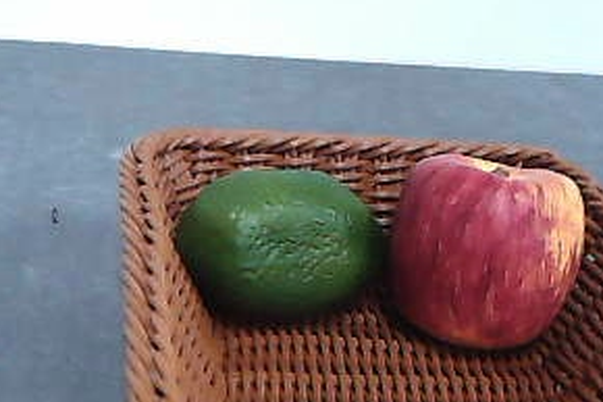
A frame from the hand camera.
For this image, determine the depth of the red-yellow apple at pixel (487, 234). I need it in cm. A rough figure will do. 33
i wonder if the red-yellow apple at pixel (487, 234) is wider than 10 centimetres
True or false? false
